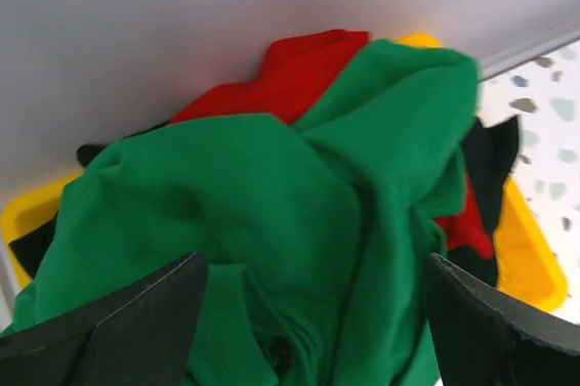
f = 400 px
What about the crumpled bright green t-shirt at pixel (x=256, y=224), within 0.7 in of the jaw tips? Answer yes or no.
No

